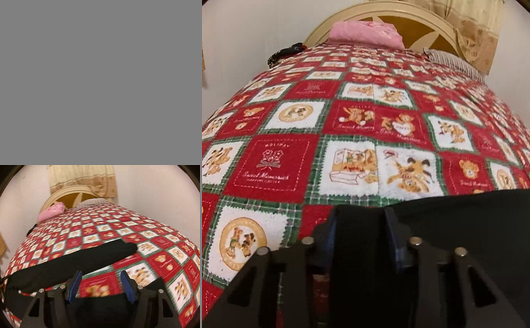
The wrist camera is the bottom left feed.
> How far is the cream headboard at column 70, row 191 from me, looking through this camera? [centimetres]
Roughly 117.5 cm.
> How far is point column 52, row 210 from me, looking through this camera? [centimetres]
Roughly 106.7 cm.
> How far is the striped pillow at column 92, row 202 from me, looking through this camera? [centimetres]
Roughly 120.3 cm.
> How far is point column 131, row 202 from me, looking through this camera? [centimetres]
Roughly 158.2 cm.
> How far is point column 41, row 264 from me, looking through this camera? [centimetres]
Roughly 28.5 cm.
